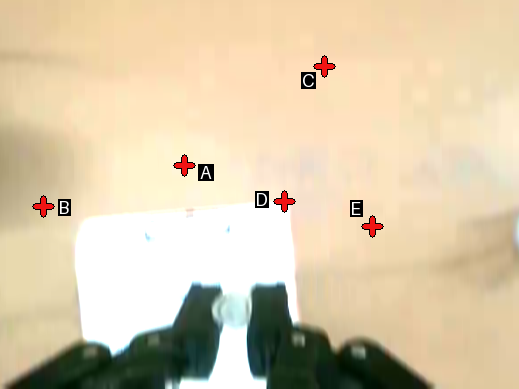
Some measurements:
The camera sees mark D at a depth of 39.8 centimeters.
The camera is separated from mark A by 38.6 centimeters.
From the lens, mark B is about 36.3 centimeters away.
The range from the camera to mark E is 41.0 centimeters.
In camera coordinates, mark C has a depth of 41.8 centimeters.
